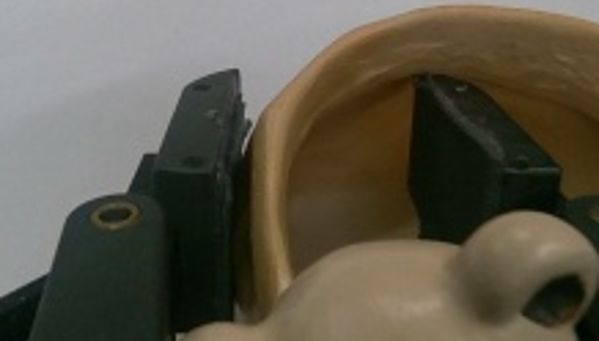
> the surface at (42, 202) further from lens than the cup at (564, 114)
Yes
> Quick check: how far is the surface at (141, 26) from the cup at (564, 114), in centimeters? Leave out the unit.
12.5
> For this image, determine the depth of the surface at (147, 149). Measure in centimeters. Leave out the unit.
15.7
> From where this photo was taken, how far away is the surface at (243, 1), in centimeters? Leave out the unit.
18.6
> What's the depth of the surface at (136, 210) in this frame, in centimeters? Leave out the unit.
7.6
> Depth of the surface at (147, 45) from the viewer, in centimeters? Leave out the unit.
17.1
